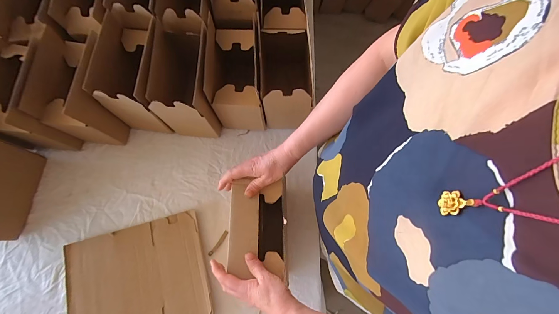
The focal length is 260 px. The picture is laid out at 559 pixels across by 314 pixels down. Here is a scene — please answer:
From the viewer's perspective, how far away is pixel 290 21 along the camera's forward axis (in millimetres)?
611

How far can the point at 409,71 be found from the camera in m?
0.253

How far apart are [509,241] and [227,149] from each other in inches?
23.07

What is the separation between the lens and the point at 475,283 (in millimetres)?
165

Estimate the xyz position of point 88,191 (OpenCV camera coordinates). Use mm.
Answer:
(-453, 82, 629)

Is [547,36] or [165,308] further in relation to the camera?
[165,308]

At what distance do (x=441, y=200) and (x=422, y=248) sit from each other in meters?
0.041

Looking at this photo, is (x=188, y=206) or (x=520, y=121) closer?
(x=520, y=121)

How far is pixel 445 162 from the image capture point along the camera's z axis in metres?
0.190

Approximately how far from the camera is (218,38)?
60.2 cm

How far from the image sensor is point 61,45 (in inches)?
22.71

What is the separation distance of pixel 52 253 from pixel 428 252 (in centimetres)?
74.6

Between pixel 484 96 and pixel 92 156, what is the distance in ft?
2.522

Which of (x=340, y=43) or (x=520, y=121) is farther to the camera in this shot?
(x=340, y=43)

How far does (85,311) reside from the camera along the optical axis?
0.555 meters

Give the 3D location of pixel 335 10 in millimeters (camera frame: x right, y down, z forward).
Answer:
(327, -864, 1552)

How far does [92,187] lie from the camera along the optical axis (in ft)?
2.070

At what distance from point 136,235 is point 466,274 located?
24.45 inches

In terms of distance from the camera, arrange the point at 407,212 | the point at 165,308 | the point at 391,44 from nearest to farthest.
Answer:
the point at 407,212
the point at 391,44
the point at 165,308

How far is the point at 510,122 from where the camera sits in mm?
150

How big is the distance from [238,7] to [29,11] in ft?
1.650

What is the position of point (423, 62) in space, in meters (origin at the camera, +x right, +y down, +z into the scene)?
(0.129, -0.084, 0.236)

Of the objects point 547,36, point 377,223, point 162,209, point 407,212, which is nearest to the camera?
point 547,36
